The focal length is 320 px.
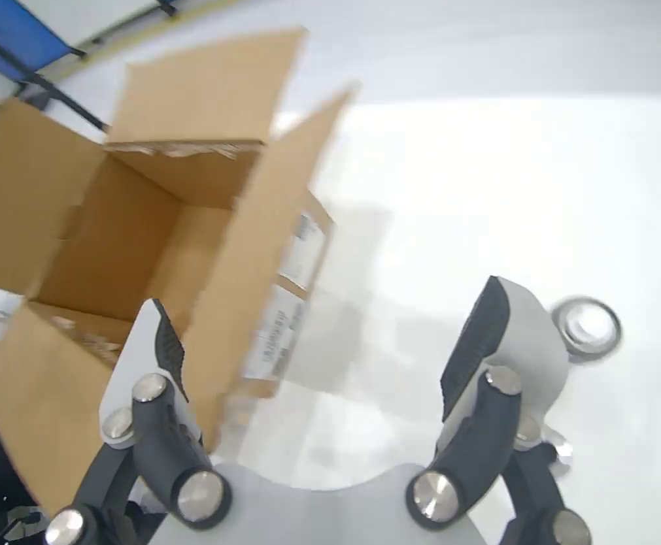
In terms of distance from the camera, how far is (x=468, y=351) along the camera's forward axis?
90mm

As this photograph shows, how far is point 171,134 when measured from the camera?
343 mm

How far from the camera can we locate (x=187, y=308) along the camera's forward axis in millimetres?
466

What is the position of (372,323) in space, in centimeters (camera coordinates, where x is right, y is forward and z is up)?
(4.7, 35.1, -5.8)

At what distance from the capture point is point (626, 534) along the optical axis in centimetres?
21.4

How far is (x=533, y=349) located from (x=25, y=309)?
50.3 centimetres

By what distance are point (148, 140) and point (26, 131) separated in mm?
166

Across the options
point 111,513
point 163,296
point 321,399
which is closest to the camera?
point 111,513

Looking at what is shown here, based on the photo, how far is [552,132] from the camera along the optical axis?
0.333 metres

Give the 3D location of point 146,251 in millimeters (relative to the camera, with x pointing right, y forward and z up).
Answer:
(-294, 508, 30)

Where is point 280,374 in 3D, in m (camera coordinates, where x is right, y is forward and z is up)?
(-0.057, 0.371, -0.120)

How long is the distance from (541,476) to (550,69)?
1399 mm

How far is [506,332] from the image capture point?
0.079 metres

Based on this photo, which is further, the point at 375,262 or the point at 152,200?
the point at 152,200

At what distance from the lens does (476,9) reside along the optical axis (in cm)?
123.3

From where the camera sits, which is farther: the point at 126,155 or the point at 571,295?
the point at 126,155

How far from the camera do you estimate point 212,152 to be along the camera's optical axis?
324 millimetres

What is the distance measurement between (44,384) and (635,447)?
51.4cm

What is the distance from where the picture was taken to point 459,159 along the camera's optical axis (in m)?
0.370

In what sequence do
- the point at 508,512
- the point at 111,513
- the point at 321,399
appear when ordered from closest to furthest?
the point at 111,513 < the point at 508,512 < the point at 321,399

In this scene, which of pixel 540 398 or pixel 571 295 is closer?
pixel 540 398

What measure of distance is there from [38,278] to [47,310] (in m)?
0.047

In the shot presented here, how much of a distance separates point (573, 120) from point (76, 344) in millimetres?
566
